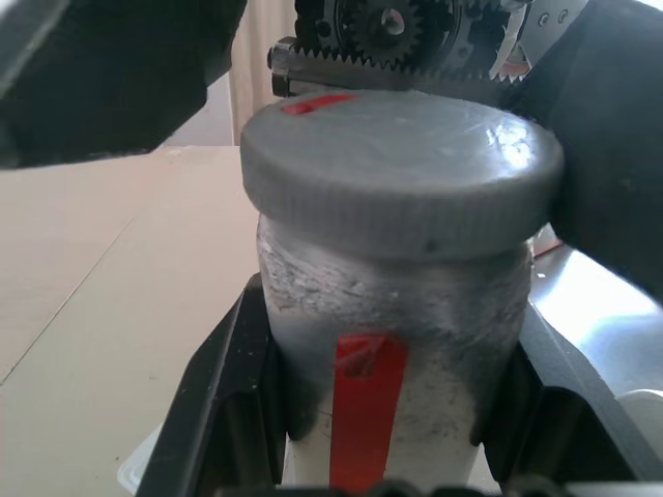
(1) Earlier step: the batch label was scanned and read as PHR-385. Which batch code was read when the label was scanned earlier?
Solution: PHR-385
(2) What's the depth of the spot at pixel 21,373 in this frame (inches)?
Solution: 10.5 in.
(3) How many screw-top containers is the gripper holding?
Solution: The gripper is holding one container.
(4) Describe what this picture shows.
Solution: A close-up of a cloudy grey jar with a grey lid and red tape marks, held between black gripper jaws above a pale surface, with metal gears visible at the top.
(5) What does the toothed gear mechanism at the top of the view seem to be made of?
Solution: Dark metal
